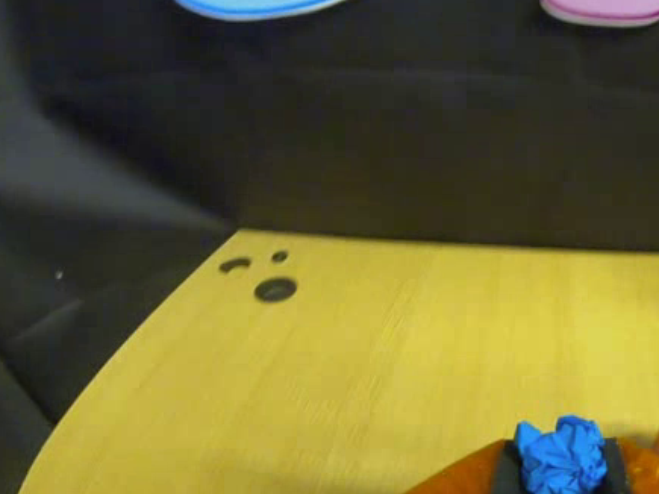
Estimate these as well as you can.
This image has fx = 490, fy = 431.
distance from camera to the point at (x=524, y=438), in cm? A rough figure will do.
13 cm
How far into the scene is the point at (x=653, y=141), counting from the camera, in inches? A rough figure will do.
16 in
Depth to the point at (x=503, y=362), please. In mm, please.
436 mm
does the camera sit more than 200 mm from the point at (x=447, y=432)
yes
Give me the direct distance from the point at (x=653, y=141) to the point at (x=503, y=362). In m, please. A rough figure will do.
0.30 m
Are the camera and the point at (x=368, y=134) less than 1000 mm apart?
yes
